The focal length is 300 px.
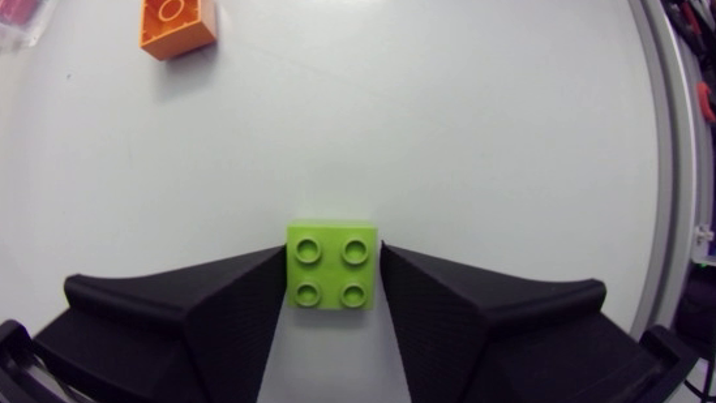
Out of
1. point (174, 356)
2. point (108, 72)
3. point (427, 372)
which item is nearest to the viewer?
point (174, 356)

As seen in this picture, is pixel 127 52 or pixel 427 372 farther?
pixel 127 52

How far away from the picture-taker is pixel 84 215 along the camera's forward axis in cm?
11.0

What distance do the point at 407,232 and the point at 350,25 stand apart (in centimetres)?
9.5

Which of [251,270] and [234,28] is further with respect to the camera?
[234,28]

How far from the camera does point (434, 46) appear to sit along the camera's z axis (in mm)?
119

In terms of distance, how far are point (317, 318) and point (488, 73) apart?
5.39 inches

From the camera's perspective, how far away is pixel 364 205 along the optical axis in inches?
4.74

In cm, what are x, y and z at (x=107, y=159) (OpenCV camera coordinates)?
(-12.7, -1.8, 11.0)

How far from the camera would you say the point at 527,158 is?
125 millimetres

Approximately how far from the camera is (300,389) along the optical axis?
12.3cm

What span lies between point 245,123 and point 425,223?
0.087m

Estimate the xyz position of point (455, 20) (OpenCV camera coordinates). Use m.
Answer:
(0.050, -0.087, 0.119)

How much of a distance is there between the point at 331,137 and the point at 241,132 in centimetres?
3.8

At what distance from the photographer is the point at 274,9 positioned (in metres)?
0.113

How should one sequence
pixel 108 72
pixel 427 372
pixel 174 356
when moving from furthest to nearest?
pixel 108 72, pixel 427 372, pixel 174 356

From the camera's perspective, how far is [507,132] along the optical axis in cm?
12.4

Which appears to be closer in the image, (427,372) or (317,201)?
(427,372)

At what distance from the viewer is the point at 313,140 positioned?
0.386ft

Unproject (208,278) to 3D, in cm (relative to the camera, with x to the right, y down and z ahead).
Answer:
(-3.5, 1.9, 6.2)

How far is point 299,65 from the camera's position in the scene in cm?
11.5

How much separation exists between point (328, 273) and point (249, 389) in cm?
5.1

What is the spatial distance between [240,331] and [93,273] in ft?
0.415
